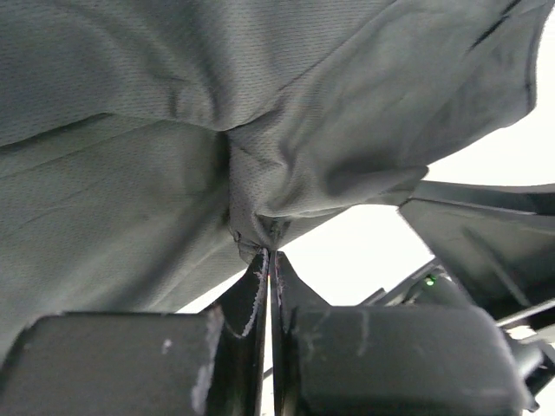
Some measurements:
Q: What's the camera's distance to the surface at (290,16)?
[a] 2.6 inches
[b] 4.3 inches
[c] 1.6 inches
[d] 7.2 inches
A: [b]
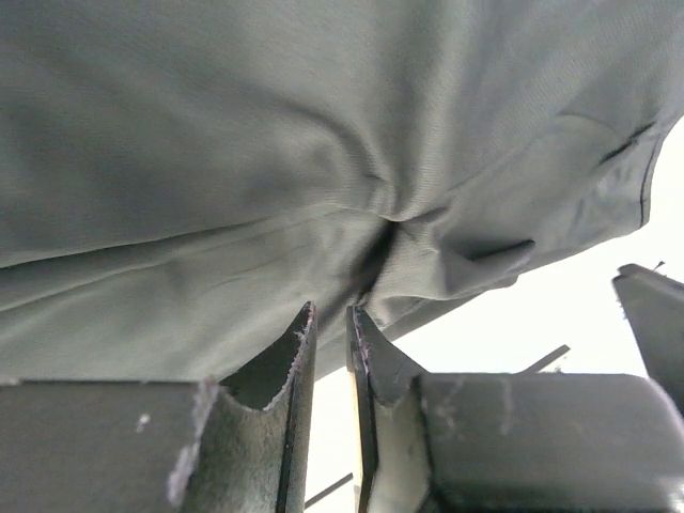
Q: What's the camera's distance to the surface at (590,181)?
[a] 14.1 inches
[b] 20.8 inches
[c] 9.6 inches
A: [c]
